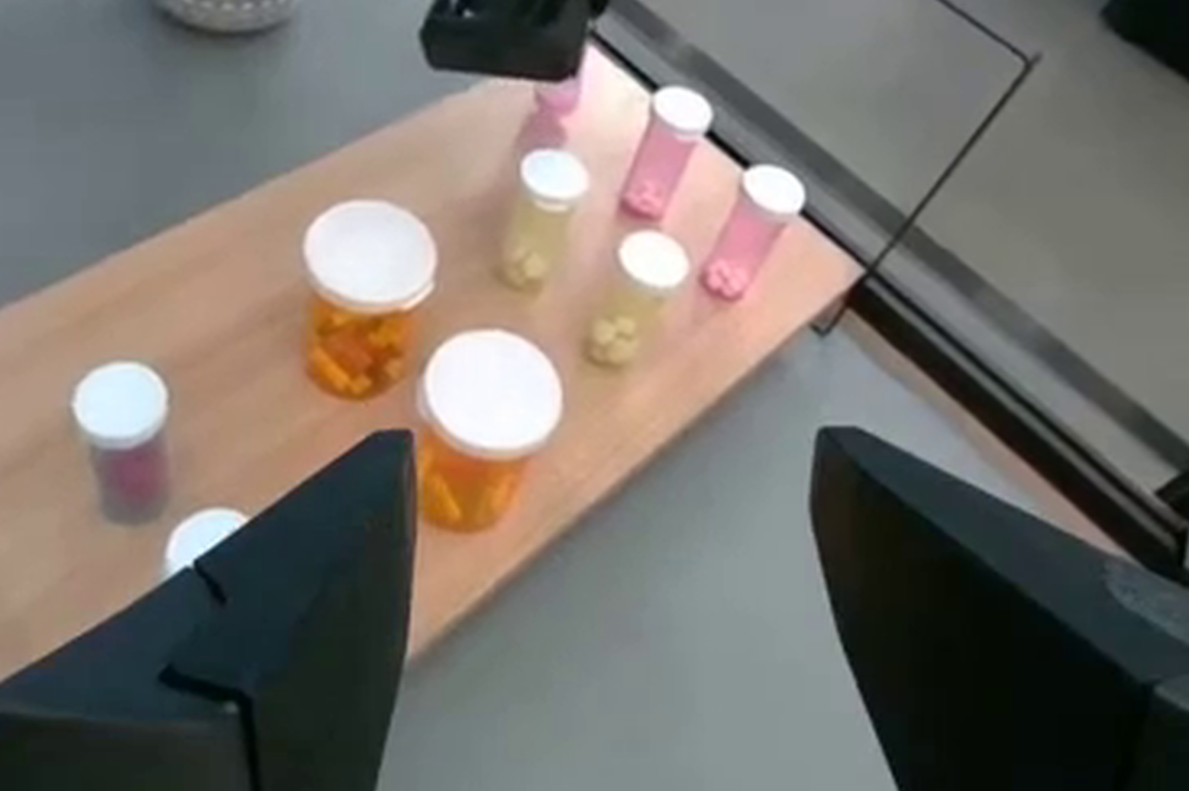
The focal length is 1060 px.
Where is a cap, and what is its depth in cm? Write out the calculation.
Location: (492, 382)
Opposite edges: (421, 393), (560, 393)
Apparent size = 560 - 421 = 139 px
True size: about 4.4 cm
Depth = focal length * true size / apparent size = 1060 * 4.4 / 139 = 33.6 cm
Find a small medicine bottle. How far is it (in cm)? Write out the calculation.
Location: (369, 253)
Opposite edges: (311, 300), (421, 300)
Apparent size = 421 - 311 = 110 px
True size: about 3.6 cm
Depth = focal length * true size / apparent size = 1060 * 3.6 / 110 = 34.7 cm
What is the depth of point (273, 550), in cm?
7.9
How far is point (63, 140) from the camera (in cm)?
49.4
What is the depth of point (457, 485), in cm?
35.0
